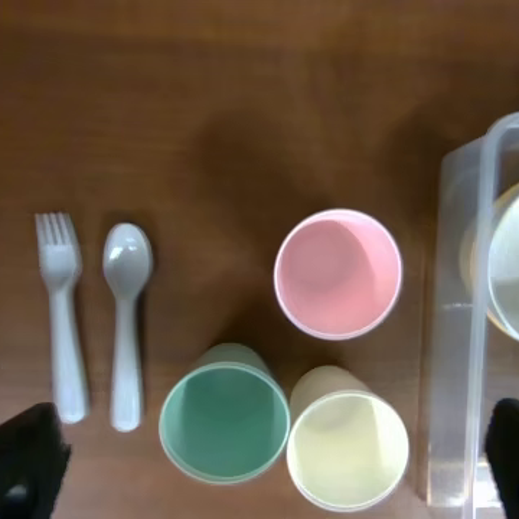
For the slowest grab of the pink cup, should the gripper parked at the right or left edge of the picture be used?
Left.
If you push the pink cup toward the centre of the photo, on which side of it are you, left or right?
Right.
